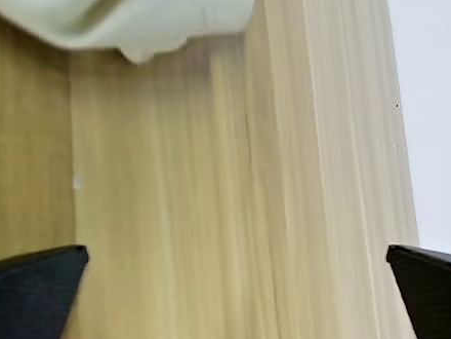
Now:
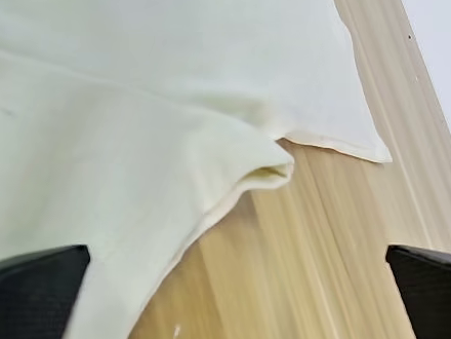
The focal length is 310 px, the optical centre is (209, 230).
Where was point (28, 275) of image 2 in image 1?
on the gripper
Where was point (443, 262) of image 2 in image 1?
on the gripper
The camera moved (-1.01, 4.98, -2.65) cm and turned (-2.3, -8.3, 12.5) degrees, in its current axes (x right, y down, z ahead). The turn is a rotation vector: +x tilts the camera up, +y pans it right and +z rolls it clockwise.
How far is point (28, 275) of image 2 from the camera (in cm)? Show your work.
Same point in image 1: it moves with the camera, so can't triangulate
Estimated depth: about 7.0 cm
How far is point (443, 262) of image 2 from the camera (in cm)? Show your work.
Same point in image 1: it moves with the camera, so can't triangulate
Estimated depth: about 7.2 cm
